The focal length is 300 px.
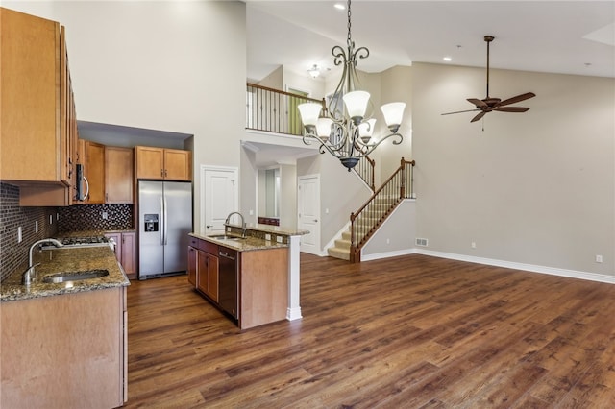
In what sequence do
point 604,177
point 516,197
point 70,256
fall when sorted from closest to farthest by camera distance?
1. point 70,256
2. point 604,177
3. point 516,197

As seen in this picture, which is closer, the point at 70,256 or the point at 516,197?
the point at 70,256

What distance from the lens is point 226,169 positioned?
6152 millimetres

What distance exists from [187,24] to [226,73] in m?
1.03

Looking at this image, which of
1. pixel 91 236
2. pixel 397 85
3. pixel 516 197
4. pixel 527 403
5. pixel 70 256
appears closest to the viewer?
pixel 527 403

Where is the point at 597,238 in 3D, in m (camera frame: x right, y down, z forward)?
(5.24, 0.62, 5.51)

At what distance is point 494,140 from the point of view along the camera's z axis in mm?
6723

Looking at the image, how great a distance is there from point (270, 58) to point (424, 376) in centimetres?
856

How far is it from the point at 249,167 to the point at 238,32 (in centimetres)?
277

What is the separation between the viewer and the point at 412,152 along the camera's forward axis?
830 centimetres

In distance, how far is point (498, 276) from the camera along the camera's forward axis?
5809 millimetres

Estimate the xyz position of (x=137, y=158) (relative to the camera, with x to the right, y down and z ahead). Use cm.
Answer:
(-300, -81, 539)

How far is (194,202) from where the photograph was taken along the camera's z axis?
232 inches

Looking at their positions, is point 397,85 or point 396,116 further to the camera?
point 397,85

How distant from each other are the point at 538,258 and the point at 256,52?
8335mm

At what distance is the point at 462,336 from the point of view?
323 cm

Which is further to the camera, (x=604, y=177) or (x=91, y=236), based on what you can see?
(x=604, y=177)

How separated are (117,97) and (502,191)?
25.3 ft

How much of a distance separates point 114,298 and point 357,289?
363 cm

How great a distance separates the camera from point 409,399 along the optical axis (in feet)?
7.25

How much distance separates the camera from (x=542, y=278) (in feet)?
18.5

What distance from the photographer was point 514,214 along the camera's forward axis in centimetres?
647

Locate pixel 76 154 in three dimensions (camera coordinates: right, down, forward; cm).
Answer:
(-235, -51, 310)
